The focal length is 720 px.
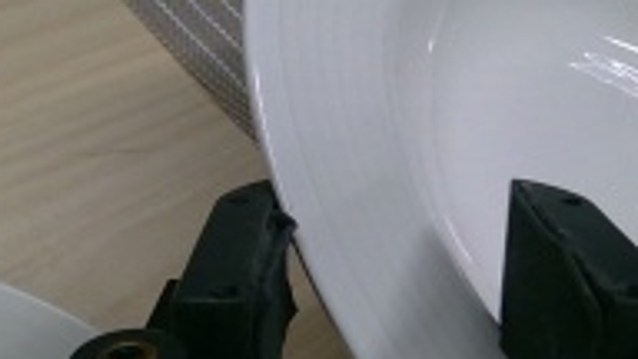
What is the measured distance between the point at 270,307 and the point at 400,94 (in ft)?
0.218

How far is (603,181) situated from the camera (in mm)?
176

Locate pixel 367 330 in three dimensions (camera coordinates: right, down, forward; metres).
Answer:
(0.006, 0.019, 0.092)

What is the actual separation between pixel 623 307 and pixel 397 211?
0.131 ft

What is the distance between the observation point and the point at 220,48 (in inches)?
10.89

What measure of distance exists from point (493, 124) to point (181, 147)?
11.4cm

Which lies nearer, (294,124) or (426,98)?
(294,124)

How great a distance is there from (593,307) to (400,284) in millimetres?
30

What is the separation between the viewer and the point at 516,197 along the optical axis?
0.097 metres

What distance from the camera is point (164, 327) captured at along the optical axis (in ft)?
0.262

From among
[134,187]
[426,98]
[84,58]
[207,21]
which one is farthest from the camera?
[207,21]

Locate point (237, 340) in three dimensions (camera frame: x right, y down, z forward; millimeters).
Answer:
(-8, 17, 74)

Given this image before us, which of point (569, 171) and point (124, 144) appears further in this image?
point (124, 144)

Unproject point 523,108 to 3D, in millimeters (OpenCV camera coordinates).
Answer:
(50, -17, 174)

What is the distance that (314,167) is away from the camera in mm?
99

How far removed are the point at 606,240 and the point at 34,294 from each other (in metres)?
0.158

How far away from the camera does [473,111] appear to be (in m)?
0.166

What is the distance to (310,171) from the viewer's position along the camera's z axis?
0.324 ft

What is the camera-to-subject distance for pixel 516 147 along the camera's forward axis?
0.168 m

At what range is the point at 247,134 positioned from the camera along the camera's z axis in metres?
0.256

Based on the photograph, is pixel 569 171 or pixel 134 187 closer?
pixel 569 171

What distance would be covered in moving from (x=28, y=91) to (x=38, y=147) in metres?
0.023

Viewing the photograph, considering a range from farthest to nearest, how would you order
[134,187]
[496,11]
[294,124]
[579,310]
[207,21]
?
1. [207,21]
2. [134,187]
3. [496,11]
4. [294,124]
5. [579,310]
